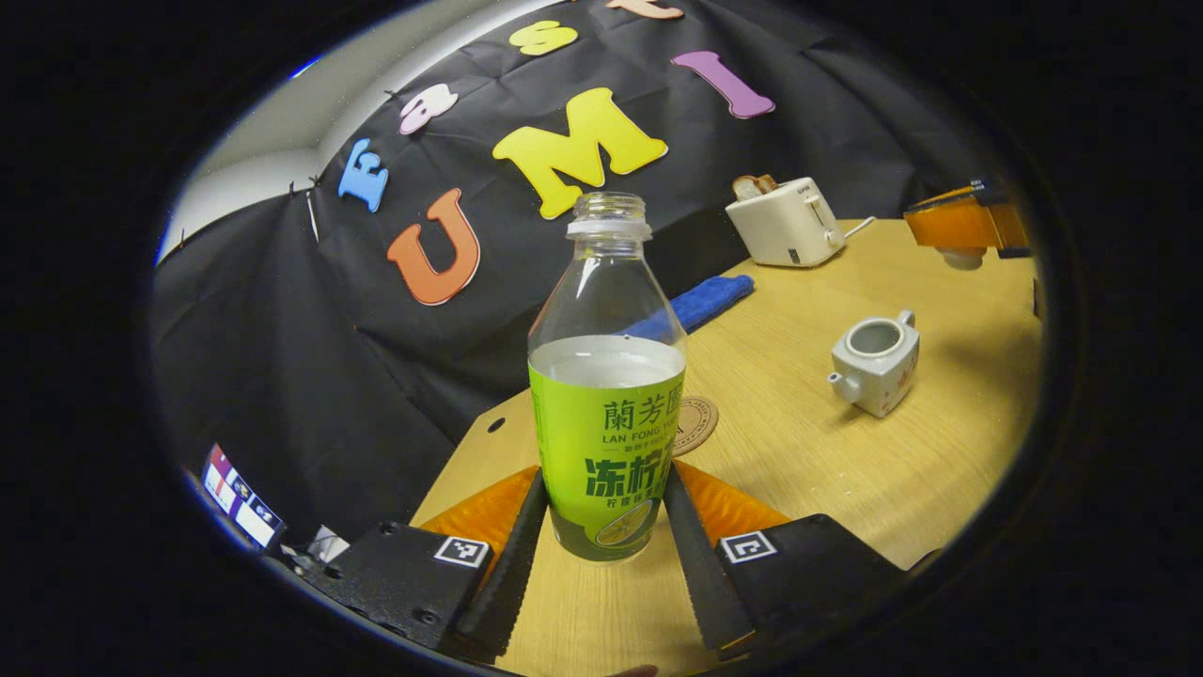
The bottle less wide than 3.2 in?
Yes.
